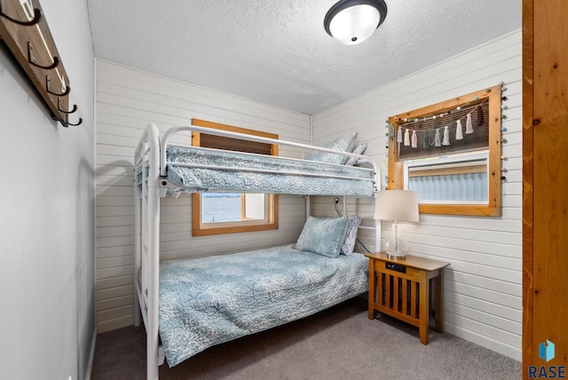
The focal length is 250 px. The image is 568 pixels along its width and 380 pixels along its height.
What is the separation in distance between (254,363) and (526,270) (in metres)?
1.79

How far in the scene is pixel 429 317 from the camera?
225 cm

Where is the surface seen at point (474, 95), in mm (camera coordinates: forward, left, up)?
(2104, -1627, 808)

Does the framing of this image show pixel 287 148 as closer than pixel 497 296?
No

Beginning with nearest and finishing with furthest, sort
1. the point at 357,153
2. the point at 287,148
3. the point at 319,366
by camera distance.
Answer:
the point at 319,366 → the point at 357,153 → the point at 287,148

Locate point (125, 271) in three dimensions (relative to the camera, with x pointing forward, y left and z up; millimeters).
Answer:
(2361, 1519, -779)

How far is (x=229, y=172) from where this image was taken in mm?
1702

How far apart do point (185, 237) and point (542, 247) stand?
8.87 feet

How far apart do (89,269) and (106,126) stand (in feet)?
4.21

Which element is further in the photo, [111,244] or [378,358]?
[111,244]

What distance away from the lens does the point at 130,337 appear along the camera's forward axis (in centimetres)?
216

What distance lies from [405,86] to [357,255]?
73.9 inches

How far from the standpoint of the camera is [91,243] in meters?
2.04

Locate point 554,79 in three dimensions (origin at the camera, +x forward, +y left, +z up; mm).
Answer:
(641, -703, 288)

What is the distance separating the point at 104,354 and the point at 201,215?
145 centimetres

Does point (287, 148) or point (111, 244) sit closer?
point (111, 244)

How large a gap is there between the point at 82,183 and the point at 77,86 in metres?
0.60

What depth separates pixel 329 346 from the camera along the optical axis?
2018 mm

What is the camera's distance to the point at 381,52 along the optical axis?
7.12 feet

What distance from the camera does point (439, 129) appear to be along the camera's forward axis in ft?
7.77

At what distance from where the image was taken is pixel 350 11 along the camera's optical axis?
60.1 inches

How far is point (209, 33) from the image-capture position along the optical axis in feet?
6.30

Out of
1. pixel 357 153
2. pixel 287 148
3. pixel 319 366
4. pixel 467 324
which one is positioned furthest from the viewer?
pixel 287 148
